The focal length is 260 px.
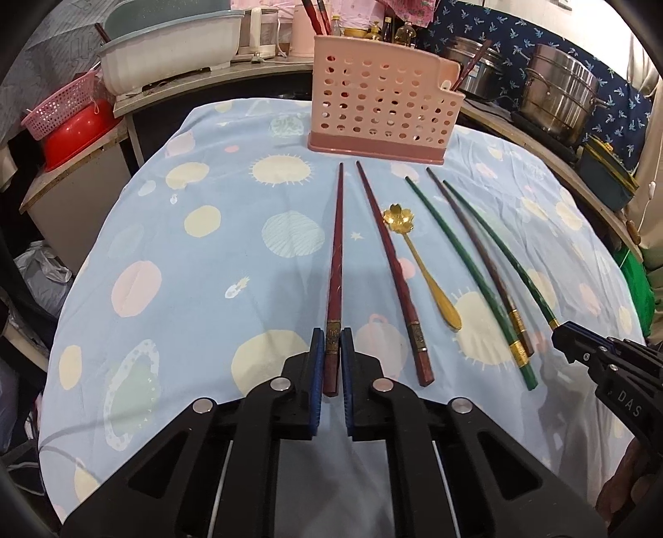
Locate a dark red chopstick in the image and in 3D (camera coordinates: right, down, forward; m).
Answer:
(337, 248), at (0.004, -0.015, 0.189)

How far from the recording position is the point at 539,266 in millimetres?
202

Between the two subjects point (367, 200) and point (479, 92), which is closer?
point (367, 200)

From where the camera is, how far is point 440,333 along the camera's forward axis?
0.151 meters

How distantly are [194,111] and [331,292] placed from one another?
46.7cm

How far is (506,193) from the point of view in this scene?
0.281m

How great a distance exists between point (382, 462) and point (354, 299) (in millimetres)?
101

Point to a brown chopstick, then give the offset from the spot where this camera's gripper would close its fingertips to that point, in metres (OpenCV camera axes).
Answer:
[475, 239], offset (0.134, -0.062, 0.082)

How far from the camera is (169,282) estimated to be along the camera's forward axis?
152 mm

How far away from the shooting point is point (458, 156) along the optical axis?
1.094 feet

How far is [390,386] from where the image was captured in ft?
0.237

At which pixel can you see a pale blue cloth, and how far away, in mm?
(199, 265), 166 mm

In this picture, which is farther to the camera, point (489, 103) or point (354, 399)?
point (489, 103)

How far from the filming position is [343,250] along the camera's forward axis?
189 millimetres

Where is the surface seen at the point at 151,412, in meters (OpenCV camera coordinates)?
(-0.099, 0.079, 0.097)

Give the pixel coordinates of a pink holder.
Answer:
(383, 106)

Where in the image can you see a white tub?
[166, 46]

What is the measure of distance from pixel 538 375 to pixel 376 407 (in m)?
0.161

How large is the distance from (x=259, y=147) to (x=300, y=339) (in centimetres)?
24.7

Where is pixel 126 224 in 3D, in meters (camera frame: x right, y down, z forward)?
(-0.197, -0.042, 0.183)

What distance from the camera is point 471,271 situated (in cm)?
18.8

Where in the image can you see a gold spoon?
[417,255]

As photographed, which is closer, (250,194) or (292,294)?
(292,294)
